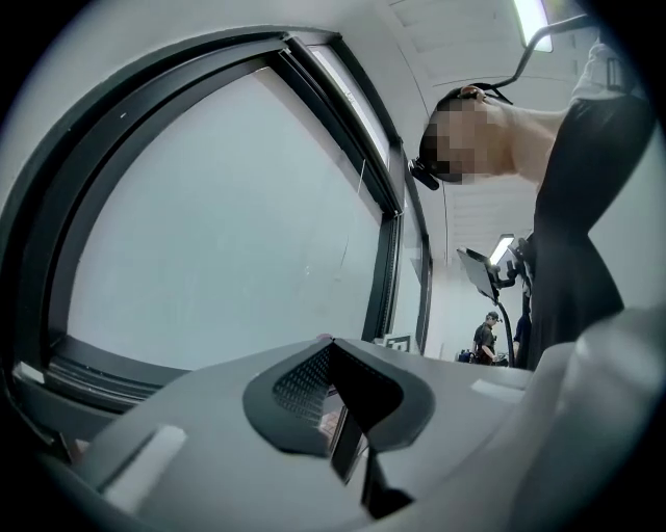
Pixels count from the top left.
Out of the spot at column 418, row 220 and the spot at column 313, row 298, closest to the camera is the spot at column 313, row 298.
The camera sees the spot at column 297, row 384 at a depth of 2.7 inches.
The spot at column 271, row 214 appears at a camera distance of 11.7 inches.
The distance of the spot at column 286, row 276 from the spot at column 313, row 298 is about 4.1 inches.
